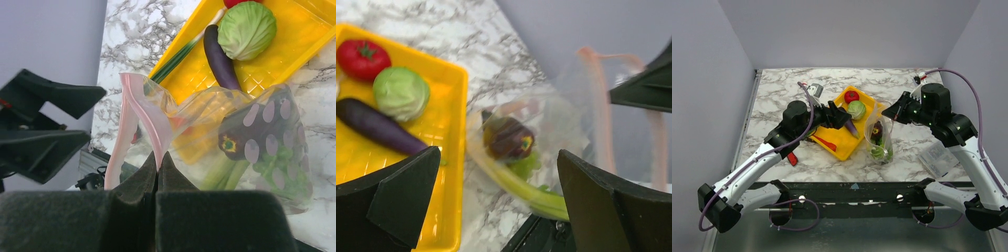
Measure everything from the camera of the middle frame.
### In this photo, does the pale-green leek at (520, 186) lie less than 7 in from the point the shot was taken from? (yes/no)
No

### Determine the additional camera distance of the spot at pixel (435, 94) over the spot at pixel (662, 123). Give it in inches.
10.1 in

### So how far away from us is the stubby dark eggplant at (507, 137) in this picture, in inches?
12.8 in

### Could you check if the spot at pixel (528, 149) is closer to the camera than 6 in? (yes/no)
No

